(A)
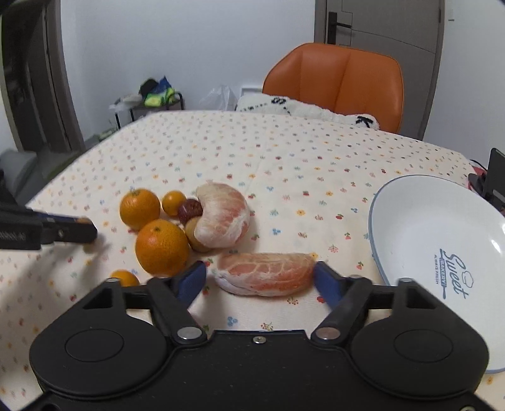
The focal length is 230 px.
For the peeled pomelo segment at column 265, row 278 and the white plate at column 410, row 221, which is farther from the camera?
the white plate
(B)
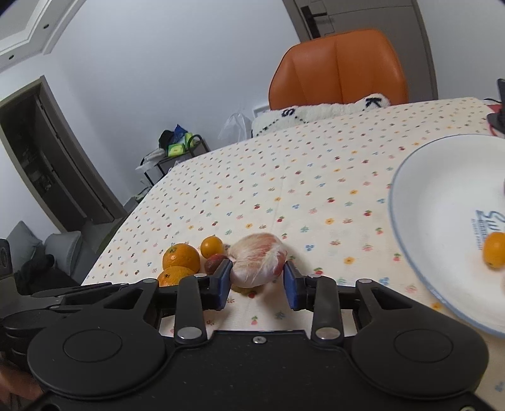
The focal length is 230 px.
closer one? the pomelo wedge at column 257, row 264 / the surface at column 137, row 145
the pomelo wedge at column 257, row 264
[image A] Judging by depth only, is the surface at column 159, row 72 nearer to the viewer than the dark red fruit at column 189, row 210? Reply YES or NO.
NO
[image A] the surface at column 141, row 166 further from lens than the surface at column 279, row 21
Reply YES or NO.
NO
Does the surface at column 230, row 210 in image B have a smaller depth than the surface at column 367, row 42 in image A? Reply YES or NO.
YES
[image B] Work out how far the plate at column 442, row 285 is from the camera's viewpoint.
approx. 101 mm
